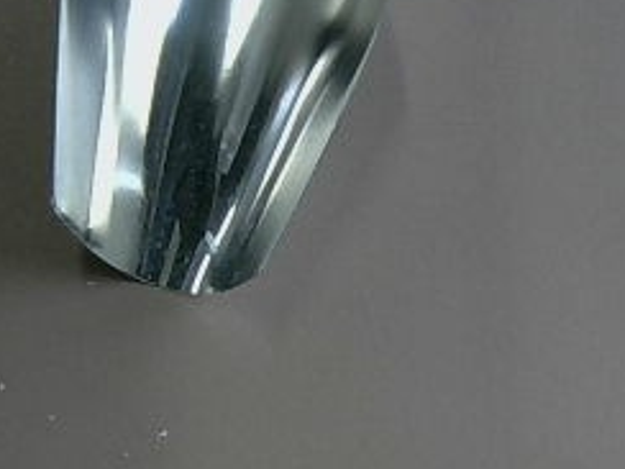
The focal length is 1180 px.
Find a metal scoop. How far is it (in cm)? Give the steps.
Pixel: (221, 67)
Edge pixels: (57, 6), (377, 21)
Apparent size = √((377 - 57)² + (21 - 6)²) = 320 px
Actual size ≈ 9.5 cm
Distance = focal length × actual size / apparent size = 1180 × 9.5 / 320 = 35.0 cm
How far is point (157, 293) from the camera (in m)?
0.383
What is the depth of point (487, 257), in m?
0.389
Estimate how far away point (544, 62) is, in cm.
39.3
